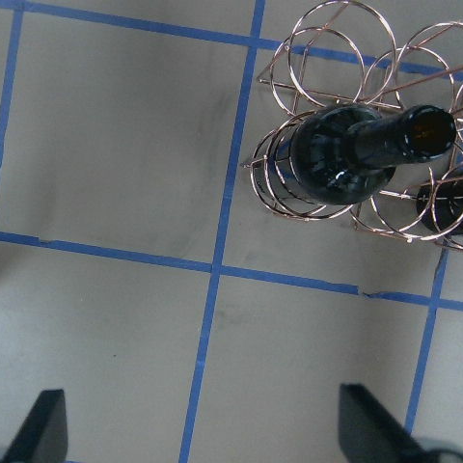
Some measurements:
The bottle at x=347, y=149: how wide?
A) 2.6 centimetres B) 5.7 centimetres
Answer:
B) 5.7 centimetres
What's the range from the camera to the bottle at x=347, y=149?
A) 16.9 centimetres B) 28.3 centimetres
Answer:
B) 28.3 centimetres
